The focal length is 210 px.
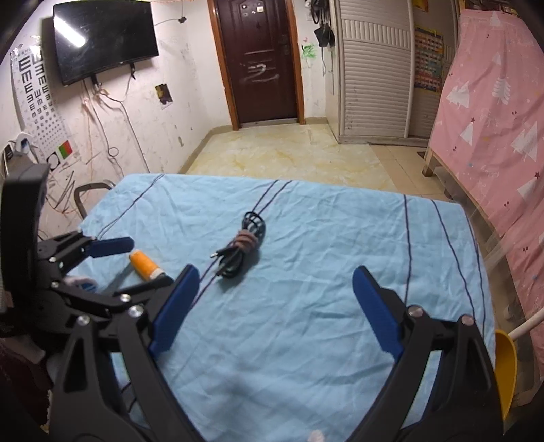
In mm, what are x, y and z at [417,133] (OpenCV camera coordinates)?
(1537, -875, 1766)

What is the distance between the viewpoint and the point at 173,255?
19.9 centimetres

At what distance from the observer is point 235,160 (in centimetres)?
190.3

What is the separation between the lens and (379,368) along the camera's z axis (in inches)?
4.06

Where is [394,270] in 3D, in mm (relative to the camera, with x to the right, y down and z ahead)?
(104, 49, 157)

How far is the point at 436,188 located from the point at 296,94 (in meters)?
1.823

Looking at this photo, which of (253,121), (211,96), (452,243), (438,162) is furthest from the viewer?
(253,121)

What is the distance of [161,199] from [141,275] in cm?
12.9

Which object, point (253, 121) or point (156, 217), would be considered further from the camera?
point (253, 121)

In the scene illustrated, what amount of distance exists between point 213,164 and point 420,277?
199.1cm

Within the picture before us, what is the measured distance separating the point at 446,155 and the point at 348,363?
5.309 ft

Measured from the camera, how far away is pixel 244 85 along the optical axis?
214.3 cm

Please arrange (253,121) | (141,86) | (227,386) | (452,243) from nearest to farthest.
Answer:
(227,386), (452,243), (141,86), (253,121)

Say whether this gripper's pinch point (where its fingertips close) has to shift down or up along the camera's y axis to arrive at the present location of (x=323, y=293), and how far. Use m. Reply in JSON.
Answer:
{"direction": "down", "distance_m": 0.026}

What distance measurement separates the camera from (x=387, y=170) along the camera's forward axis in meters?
1.546

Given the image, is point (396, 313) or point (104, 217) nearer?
point (396, 313)

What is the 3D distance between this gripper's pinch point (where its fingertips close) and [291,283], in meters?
0.043

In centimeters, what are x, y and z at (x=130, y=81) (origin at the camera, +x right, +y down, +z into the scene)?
(-100.2, -91.7, 96.7)

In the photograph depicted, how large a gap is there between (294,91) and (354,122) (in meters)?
0.897

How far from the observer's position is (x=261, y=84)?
2.145 metres

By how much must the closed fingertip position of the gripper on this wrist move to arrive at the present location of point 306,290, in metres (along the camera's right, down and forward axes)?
(0.024, 0.025, 0.030)

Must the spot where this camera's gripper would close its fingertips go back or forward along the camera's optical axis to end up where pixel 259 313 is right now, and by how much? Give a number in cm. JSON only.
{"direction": "forward", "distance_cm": 2.0}

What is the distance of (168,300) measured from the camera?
0.271 feet

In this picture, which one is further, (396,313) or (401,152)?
(401,152)

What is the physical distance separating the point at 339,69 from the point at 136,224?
1.877 metres

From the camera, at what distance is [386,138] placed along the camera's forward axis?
182.7 cm

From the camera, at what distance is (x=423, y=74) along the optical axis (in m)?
1.303
